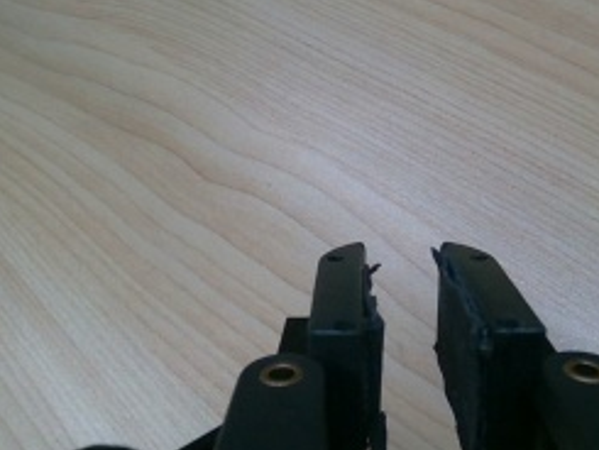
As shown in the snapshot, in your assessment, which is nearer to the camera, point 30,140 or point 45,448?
point 45,448

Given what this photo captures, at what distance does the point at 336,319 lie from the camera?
0.255ft

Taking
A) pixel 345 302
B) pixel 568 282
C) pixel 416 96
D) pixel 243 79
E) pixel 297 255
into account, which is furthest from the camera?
pixel 243 79

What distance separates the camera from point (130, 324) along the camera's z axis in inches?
6.98

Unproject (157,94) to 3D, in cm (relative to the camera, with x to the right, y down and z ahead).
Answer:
(-5.7, -5.3, 22.7)

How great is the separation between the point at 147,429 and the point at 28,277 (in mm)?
75

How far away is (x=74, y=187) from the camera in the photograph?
0.697ft

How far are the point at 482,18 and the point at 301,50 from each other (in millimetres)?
74

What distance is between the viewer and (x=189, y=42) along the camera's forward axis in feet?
0.78

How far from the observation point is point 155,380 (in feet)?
0.54

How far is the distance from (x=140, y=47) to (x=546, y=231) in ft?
0.61

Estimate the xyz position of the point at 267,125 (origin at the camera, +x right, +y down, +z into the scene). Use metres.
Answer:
(-0.011, -0.037, 0.206)

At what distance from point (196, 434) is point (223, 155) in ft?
0.33

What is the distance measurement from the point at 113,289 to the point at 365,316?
0.420ft

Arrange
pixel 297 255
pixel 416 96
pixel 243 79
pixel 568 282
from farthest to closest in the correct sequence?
pixel 243 79 → pixel 416 96 → pixel 297 255 → pixel 568 282

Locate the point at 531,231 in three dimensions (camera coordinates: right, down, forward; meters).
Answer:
(0.073, 0.002, 0.160)

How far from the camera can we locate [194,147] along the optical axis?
0.684 ft

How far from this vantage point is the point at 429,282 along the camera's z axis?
16.0 centimetres

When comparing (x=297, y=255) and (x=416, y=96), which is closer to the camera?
(x=297, y=255)

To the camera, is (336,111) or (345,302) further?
(336,111)

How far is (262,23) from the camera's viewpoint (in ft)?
0.77

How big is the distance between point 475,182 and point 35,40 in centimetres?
21.3

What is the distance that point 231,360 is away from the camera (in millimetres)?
163
